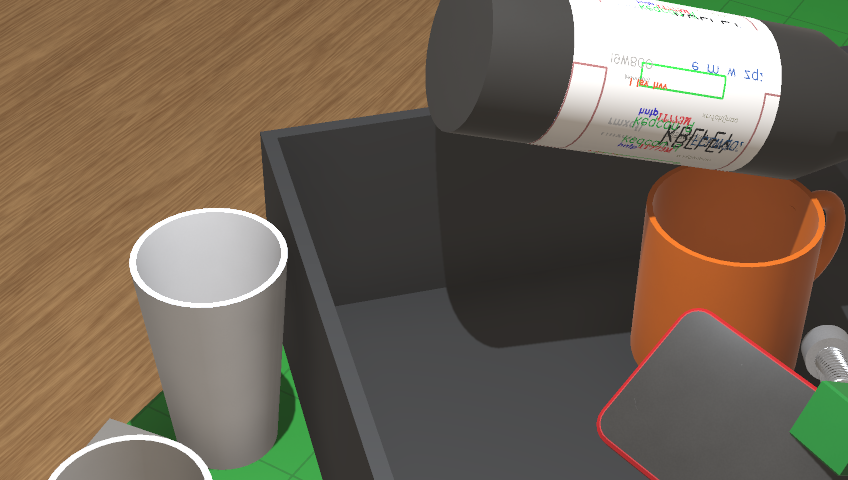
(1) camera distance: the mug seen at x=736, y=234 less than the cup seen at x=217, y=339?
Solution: no
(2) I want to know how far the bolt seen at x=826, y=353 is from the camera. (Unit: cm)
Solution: Depth: 77.0 cm.
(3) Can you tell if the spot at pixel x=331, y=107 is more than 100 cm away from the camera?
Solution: yes
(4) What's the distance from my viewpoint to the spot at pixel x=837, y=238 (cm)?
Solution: 82.6 cm or so.
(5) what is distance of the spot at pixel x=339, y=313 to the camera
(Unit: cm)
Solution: Estimated at 84.8 cm.
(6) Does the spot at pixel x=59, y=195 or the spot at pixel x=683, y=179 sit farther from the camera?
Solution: Looks like the spot at pixel x=59, y=195.
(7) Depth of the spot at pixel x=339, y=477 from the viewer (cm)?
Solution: 69.5 cm from the camera.
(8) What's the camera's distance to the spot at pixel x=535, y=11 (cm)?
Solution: 68.7 cm, roughly.
